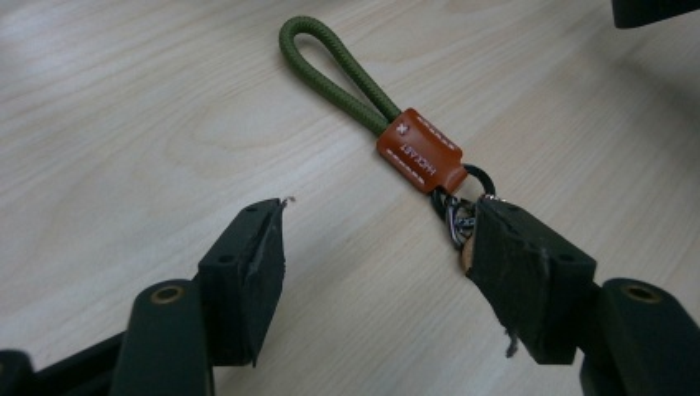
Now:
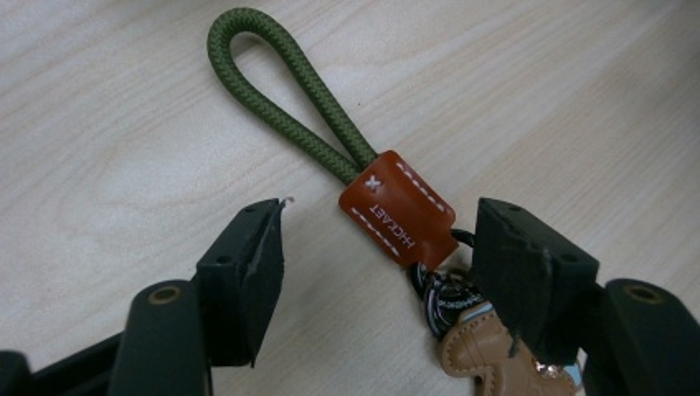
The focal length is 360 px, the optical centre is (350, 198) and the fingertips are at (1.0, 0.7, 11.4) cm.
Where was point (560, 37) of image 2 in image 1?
[516, 51]
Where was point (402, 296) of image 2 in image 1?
[427, 219]
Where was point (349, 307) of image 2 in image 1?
[382, 232]
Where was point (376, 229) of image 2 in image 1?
[405, 164]
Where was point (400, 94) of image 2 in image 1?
[411, 80]
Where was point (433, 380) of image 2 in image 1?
[458, 287]
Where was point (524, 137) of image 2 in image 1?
[501, 113]
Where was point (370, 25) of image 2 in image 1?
[386, 37]
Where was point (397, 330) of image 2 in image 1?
[423, 248]
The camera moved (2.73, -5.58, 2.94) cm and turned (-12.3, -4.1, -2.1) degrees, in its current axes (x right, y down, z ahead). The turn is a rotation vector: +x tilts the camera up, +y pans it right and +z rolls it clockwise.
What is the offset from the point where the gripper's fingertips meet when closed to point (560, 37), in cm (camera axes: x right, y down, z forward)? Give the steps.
Same point in image 1: (516, 51)
Lens distortion: small
Corrected for the turn = (516, 51) rotated by (12.3, 4.1, 2.1) degrees = (580, -50)
Shift in y = -50 - 37 = -87 px
Pixels from centre = -50 - 198 = -248 px
Depth = (focal length · move down - pixels from centre · move ahead) / shift = (360 · (-5.58) - (-248) · 2.94) / (-87) = (-2008.8 - (-729.12)) / (-87) = -1279.68 / (-87) = 14.7 cm
Right of the camera ≈ 8.7 cm
Down from the camera ≈ -6.7 cm
Offset = (right, down, depth) - fingertips = (8.7, -6.7, 14.7) - (1.0, 0.7, 11.4) = (7.7, -7.4, 3.3) cm
Between the fingers? no
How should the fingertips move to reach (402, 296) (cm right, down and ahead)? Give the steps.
Same point in image 1: (427, 219)
Lens distortion: small
Corrected for the turn = (427, 219) rotated by (12.3, 4.1, 2.1) degrees = (456, 144)
Shift in y = 144 - 296 = -152 px
Pixels from centre = 144 - 198 = -54 px
Depth = (focal length · move down - pixels from centre · move ahead) / shift = (360 · (-5.58) - (-54) · 2.94) / (-152) = (-2008.8 - (-158.76)) / (-152) = -1850.04 / (-152) = 12.2 cm
Right of the camera = (x - centre x) · depth / focal length = (402 - 350) · 12.2 / 360 = 1.8 cm
Down from the camera = (y - centre y) · depth / focal length = (296 - 198) · 12.2 / 360 = 3.3 cm
Offset = (right, down, depth) - fingertips = (1.8, 3.3, 12.2) - (1.0, 0.7, 11.4) = (0.8, 2.6, 0.8) cm
Between the fingers? no
